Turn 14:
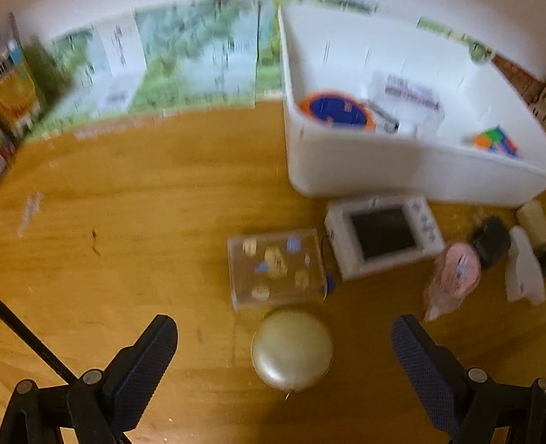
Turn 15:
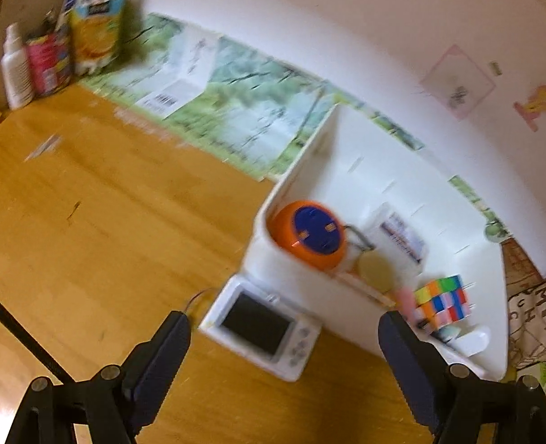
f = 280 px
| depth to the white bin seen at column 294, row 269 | 180 millimetres |
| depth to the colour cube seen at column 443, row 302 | 250 millimetres |
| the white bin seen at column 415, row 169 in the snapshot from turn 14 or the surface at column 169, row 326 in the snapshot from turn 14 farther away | The white bin seen at column 415, row 169 in the snapshot from turn 14 |
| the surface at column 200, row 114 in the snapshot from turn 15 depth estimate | 349 millimetres |
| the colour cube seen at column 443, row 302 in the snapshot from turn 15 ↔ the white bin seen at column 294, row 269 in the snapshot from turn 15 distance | 192 millimetres |
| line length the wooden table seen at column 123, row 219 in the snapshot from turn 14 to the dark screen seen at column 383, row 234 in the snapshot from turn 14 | 212 millimetres |
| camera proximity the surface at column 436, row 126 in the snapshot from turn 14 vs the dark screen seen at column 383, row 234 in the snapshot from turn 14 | The dark screen seen at column 383, row 234 in the snapshot from turn 14 |
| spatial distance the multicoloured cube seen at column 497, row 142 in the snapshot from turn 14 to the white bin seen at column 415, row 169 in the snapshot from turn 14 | 142 millimetres |
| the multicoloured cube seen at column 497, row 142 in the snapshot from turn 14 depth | 213 millimetres |
